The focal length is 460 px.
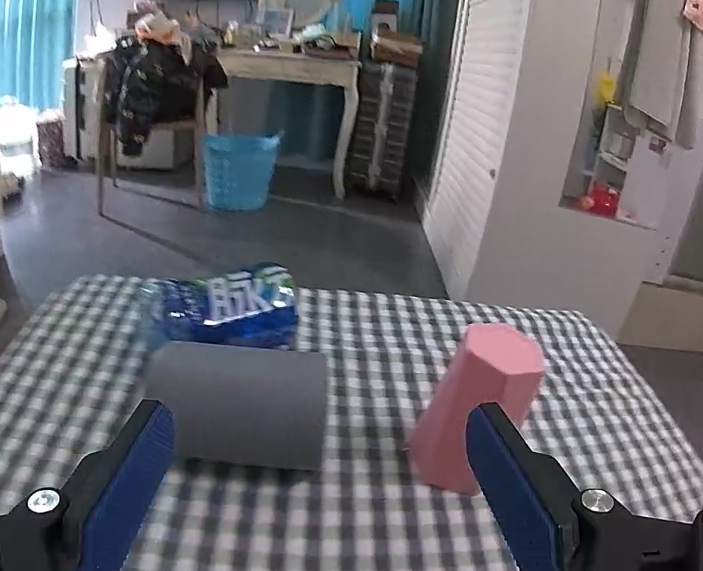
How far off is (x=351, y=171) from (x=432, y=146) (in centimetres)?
45.0

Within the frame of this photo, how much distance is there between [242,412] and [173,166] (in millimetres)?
2487

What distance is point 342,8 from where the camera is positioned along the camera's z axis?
7.449ft

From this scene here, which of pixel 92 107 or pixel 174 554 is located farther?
pixel 92 107

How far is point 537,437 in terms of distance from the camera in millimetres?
324

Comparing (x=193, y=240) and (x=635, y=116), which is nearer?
(x=635, y=116)

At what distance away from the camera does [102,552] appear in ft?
0.201

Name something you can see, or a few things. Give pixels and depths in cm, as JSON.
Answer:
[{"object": "pink faceted cup", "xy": [465, 383], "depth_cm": 24.7}, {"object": "blue basket", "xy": [239, 171], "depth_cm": 193.5}, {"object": "grey cup", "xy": [246, 407], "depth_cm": 23.5}]

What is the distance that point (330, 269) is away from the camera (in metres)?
1.684

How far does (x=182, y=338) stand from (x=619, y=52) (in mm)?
1312

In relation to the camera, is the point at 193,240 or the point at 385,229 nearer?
the point at 193,240

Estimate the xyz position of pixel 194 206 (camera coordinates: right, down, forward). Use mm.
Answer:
(-714, -363, 2017)

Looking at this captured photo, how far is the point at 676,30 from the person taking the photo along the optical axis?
0.897m

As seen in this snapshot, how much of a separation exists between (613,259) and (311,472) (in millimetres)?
1338

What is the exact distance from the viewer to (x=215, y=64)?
1.768 meters

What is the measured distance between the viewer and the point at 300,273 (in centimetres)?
162.3

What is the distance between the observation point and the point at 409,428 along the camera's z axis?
0.318 meters

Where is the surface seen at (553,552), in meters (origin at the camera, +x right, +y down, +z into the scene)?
(0.035, 0.045, 0.064)
